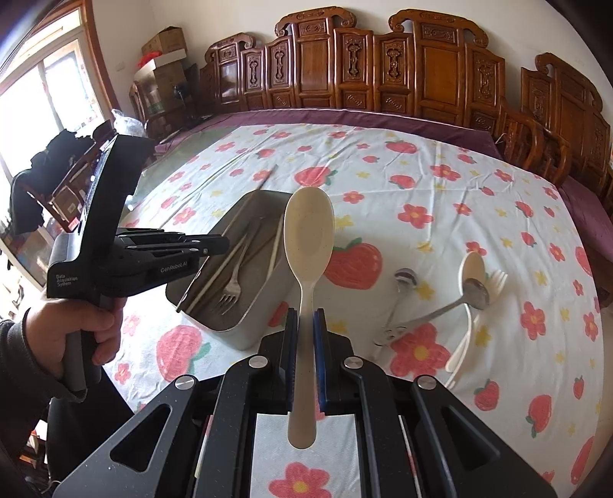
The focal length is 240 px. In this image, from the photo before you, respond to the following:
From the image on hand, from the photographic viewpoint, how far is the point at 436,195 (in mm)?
362

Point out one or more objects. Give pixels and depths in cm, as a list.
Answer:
- cream fork [497,282]: 23.8 cm
- cream plastic spoon [308,226]: 14.6 cm
- purple cover [344,115]: 100.6 cm
- bigger metal spoon [474,293]: 22.4 cm
- small metal spoon [405,278]: 26.9 cm
- metal fork [231,289]: 29.6 cm

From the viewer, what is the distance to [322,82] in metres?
1.072

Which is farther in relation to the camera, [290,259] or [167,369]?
[167,369]

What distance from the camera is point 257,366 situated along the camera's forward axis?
7.6 cm

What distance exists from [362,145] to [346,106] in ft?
2.719

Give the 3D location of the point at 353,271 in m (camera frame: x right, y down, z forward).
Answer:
(0.060, 0.015, 0.290)

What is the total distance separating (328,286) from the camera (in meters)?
0.281

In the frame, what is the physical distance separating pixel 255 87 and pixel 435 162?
141.3 cm

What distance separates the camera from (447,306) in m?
0.234

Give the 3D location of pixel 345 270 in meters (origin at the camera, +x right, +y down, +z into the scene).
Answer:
(0.050, 0.015, 0.292)

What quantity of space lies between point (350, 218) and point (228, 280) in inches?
7.86

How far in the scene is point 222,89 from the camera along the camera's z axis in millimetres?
1388

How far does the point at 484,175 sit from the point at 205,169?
2.275ft

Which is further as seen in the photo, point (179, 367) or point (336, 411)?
point (179, 367)

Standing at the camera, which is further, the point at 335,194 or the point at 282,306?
the point at 335,194

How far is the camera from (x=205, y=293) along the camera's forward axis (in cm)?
29.3

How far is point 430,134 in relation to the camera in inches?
31.19
